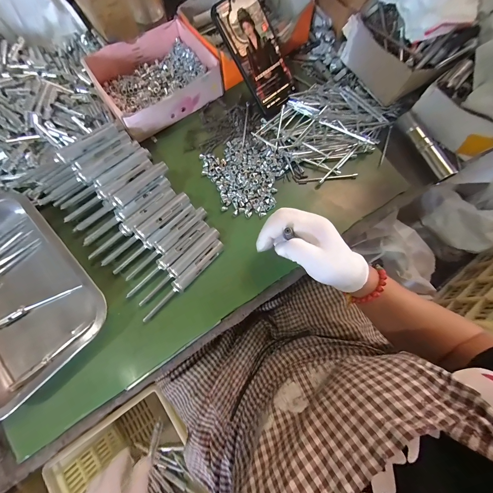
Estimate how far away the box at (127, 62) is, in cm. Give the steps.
Endpoints: (105, 105), (206, 48)
True size ≈ 19.0 cm
Apparent size = sqrt((206 - 105)^2 + (105 - 48)^2) = 116 px
Focal length ≈ 230 px
Distance from the camera = focal length * true size / apparent size = 230 * 19.0 / 116 = 37.7 cm
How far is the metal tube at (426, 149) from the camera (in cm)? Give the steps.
Endpoints: (405, 113), (451, 176)
True size ≈ 12.1 cm
Apparent size = sqrt((451 - 405)^2 + (176 - 113)^2) = 78 px
Distance from the camera = focal length * true size / apparent size = 230 * 12.1 / 78 = 35.7 cm
